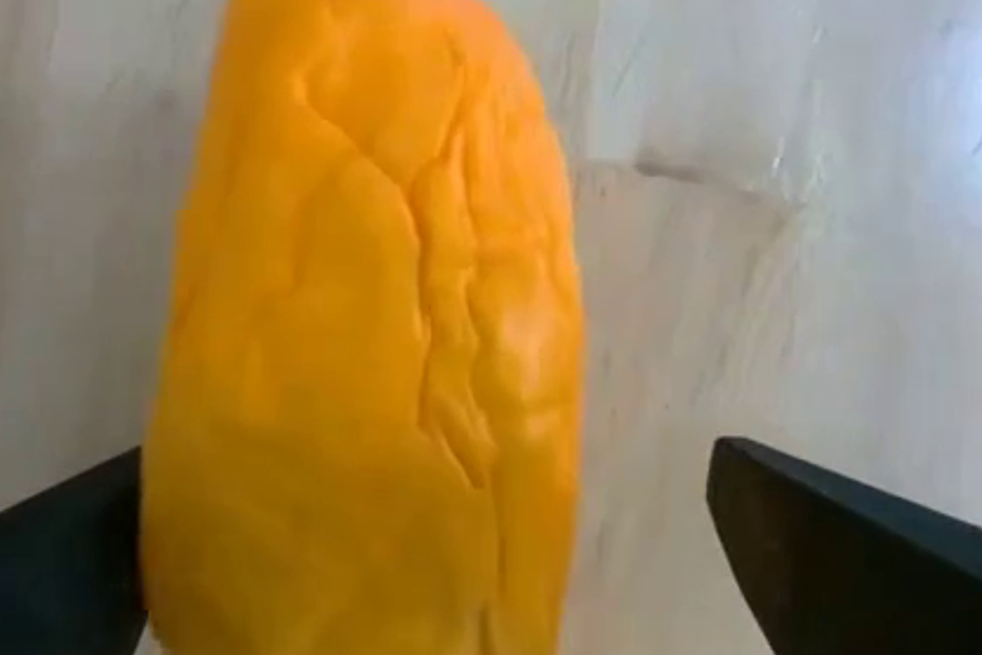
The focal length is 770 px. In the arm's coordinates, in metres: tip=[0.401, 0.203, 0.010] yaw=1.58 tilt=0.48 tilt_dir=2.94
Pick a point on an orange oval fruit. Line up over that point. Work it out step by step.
Orange oval fruit: at (373, 356)
Where the gripper would land: (463, 480)
Gap right in the image ≈ -0.016 m
Gap up in the image ≈ 0.014 m
Image right, in the arm's axes = (cos(yaw), sin(yaw)) = (cos(1.58), sin(1.58)) = (-0.009, 1.000)
Image up, in the arm's axes = (-sin(yaw), cos(yaw)) = (-1.000, -0.009)
Move = gap right × image right + gap up × image up = -0.016 × (-0.009, 1.000) + 0.014 × (-1.000, -0.009) = (-0.014, -0.016) m
Target = tip + move = (0.401, 0.203) + (-0.014, -0.016) = (0.387, 0.187) m
Distance to move = √((-0.014)² + (-0.016)²) = 0.021 m
Lined up before moving (within 0.02 m)? 0.021 ≥ 0.02, so no
